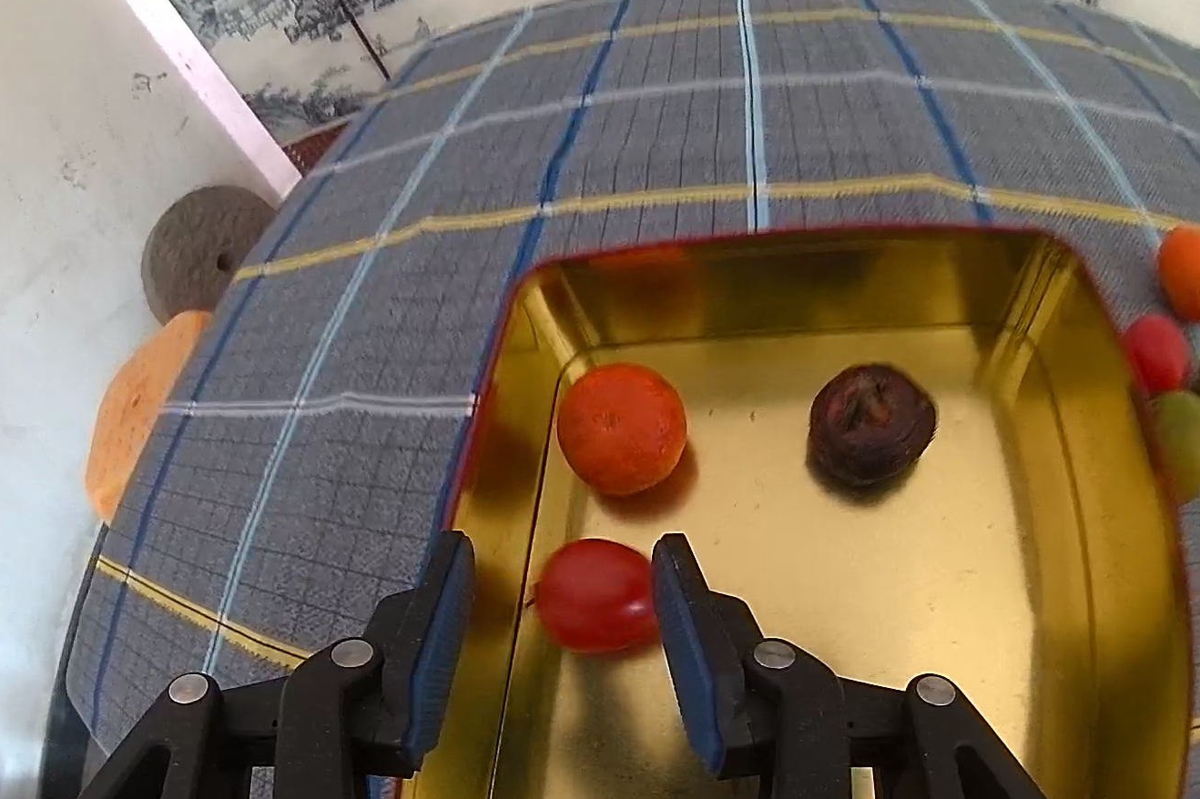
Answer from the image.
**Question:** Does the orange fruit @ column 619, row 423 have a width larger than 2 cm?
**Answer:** yep

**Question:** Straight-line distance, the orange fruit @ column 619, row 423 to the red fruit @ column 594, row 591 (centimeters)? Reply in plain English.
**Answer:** Straight line: 4.5 cm.

